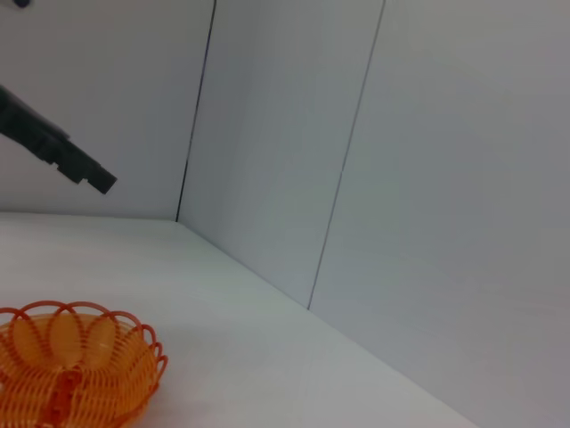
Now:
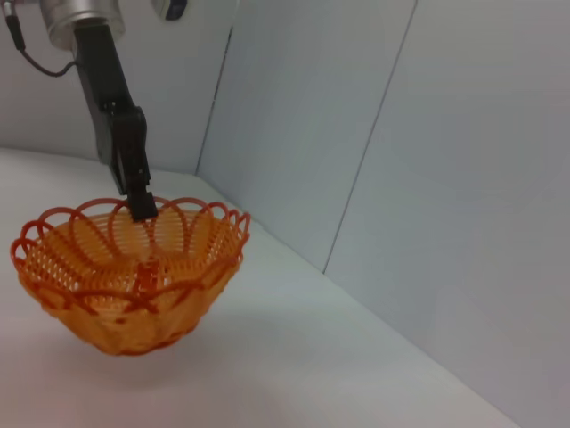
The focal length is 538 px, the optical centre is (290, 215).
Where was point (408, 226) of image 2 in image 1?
[383, 257]
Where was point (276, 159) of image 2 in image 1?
[253, 200]
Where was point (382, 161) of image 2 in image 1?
[353, 196]
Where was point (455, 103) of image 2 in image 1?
[416, 138]
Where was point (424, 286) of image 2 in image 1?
[404, 315]
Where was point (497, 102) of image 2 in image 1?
[454, 135]
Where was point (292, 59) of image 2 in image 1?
[260, 104]
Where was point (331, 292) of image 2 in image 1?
[316, 328]
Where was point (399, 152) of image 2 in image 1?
[368, 187]
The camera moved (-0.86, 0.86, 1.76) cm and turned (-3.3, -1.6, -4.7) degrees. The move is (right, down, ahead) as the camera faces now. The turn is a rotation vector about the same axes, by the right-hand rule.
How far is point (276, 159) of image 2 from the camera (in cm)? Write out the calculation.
In image 1: (253, 200)
Lens distortion: small
Without the rotation = (253, 200) rotated by (3.3, 1.6, 4.7) degrees = (271, 167)
Disparity in y = 167 - 159 = 8 px, too small to triangulate
Depth ≈ 75.4 cm
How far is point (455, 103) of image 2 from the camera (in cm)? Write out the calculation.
In image 1: (416, 138)
Lens distortion: small
Without the rotation = (416, 138) rotated by (3.3, 1.6, 4.7) degrees = (441, 117)
Disparity in x = 441 - 455 = -14 px
Pixels from centre = 441 - 290 = 151 px
Depth = (focal length · move right - pixels from centre · move ahead) / disparity = (538 · (-0.86) - 151 · 1.76) / (-14) = (-462.68 - 265.76) / (-14) = -728.44 / (-14) = 52.0 cm
